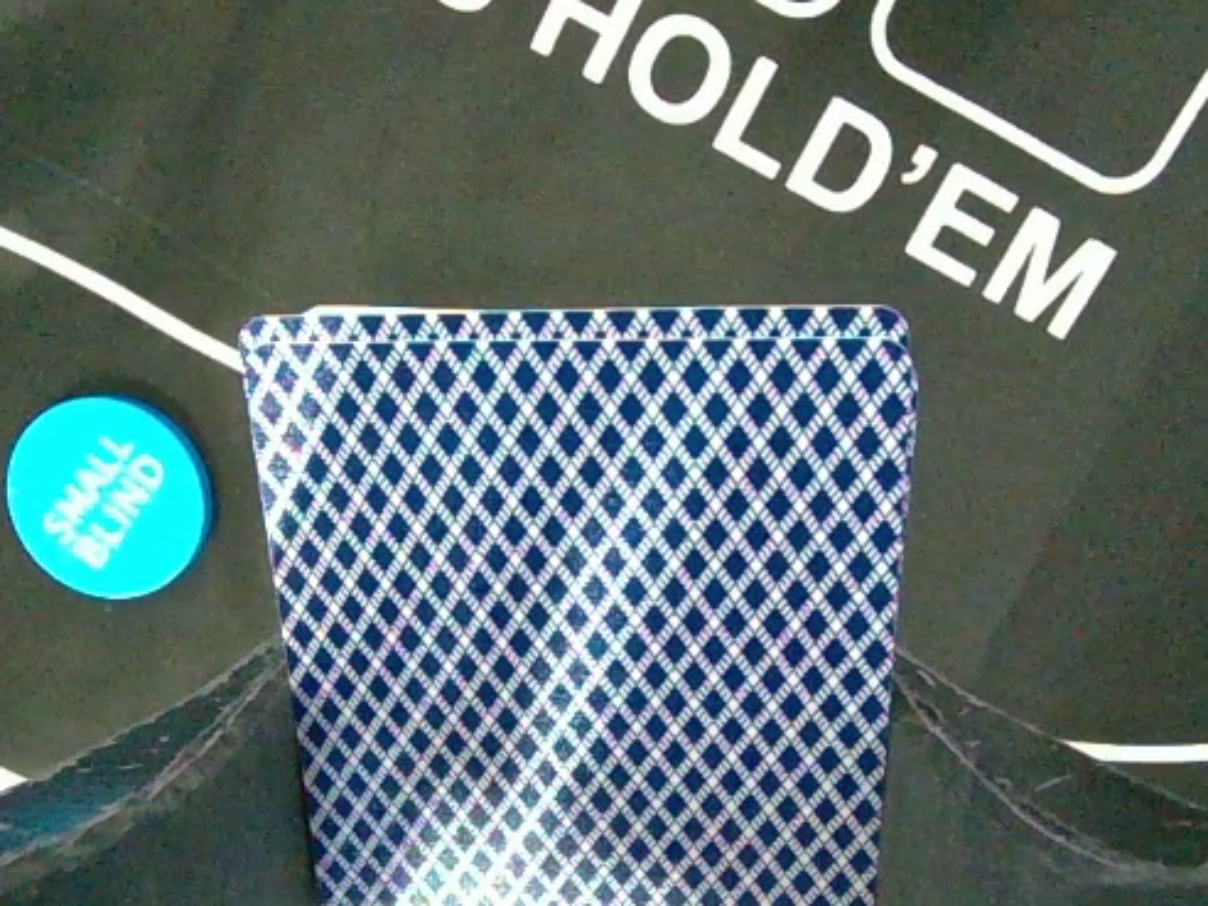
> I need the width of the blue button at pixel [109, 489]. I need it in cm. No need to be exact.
5 centimetres
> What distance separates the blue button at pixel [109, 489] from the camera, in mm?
256 millimetres
